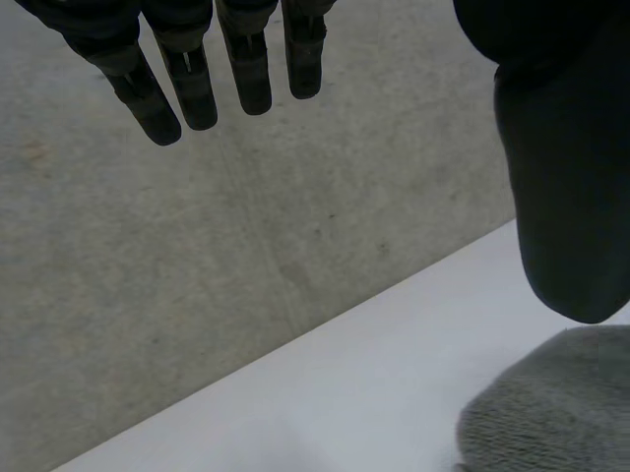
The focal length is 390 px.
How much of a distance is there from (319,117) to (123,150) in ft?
1.06

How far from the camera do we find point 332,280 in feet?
2.25

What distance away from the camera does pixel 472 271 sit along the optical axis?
68.3 cm

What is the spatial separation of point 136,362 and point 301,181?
384mm

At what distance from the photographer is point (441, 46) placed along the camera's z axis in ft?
2.59

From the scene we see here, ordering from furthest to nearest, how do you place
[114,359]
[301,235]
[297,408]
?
[301,235], [114,359], [297,408]

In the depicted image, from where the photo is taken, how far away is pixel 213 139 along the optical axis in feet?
2.01

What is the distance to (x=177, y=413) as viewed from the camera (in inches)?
21.48

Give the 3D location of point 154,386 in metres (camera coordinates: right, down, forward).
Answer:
(-0.241, 0.220, 0.572)

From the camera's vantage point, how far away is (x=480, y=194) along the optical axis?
0.83 meters

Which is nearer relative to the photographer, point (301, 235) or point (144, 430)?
point (144, 430)

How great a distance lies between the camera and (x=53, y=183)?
0.53 m

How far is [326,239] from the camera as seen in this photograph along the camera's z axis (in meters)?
0.69

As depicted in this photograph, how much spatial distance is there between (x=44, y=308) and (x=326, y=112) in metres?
0.53

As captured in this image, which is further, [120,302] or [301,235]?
[301,235]

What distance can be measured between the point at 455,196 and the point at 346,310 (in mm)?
336

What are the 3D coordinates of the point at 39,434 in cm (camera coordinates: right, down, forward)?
(-37.3, 26.4, 51.7)
